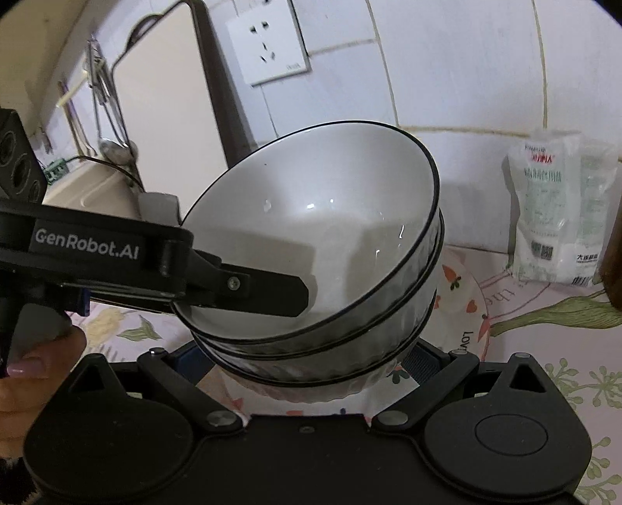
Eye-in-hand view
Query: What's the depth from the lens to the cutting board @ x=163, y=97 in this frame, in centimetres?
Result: about 32.6cm
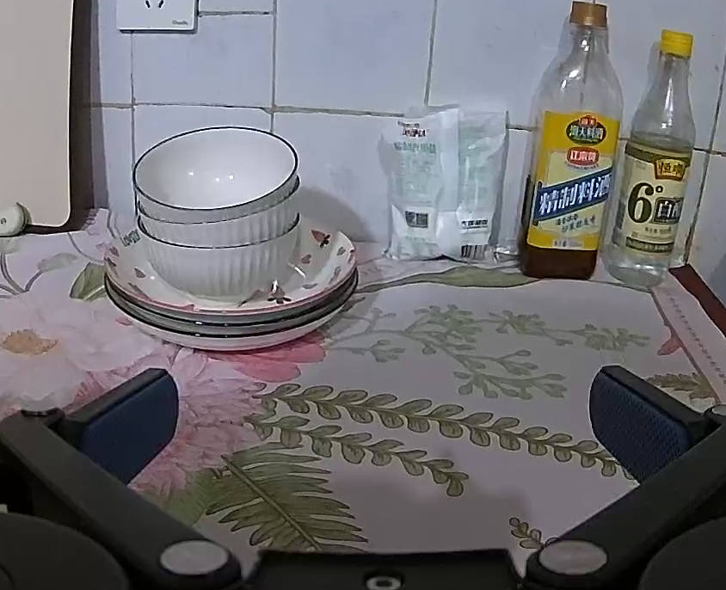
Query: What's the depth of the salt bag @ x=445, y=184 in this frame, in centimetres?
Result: about 58.5cm
